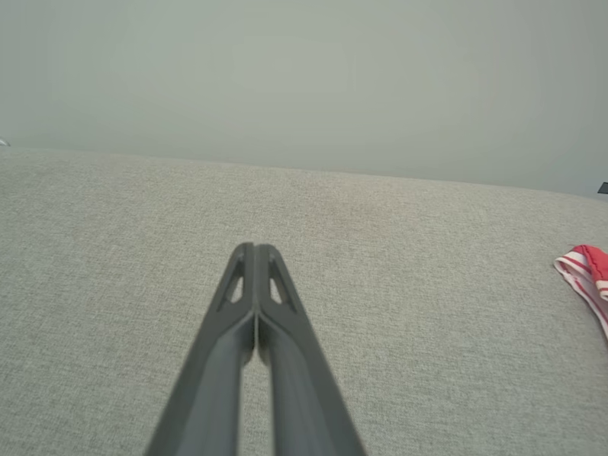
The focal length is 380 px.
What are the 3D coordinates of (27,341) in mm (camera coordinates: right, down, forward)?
(-181, 75, 221)

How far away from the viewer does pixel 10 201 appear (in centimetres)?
33.6

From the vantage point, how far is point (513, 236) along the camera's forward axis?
1.236 ft

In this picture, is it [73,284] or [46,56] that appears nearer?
[73,284]

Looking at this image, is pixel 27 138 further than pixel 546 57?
Yes

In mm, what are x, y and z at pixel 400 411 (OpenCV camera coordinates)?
(52, 102, 222)

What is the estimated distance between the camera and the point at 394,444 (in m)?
0.208

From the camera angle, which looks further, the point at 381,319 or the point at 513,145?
the point at 513,145

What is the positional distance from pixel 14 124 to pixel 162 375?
0.782 m

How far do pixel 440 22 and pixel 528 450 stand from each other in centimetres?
50.7

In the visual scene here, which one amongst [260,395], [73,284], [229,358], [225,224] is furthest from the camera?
[225,224]

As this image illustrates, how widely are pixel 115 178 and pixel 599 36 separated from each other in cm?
63.3

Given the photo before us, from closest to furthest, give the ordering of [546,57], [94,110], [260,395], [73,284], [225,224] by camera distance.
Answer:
[260,395]
[73,284]
[225,224]
[546,57]
[94,110]

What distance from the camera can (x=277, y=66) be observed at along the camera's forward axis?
0.579 meters

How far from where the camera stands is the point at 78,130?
2.268ft

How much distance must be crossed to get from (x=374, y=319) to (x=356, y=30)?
1.432ft

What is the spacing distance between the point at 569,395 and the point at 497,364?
1.57 inches

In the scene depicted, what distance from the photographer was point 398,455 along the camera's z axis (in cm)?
20.4

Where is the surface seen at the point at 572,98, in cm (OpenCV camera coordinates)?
(37.1, -18.1, 57.4)

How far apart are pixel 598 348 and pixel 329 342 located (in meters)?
0.181

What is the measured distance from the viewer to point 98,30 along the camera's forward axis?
569mm

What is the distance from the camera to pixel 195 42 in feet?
1.863

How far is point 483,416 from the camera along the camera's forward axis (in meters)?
0.227
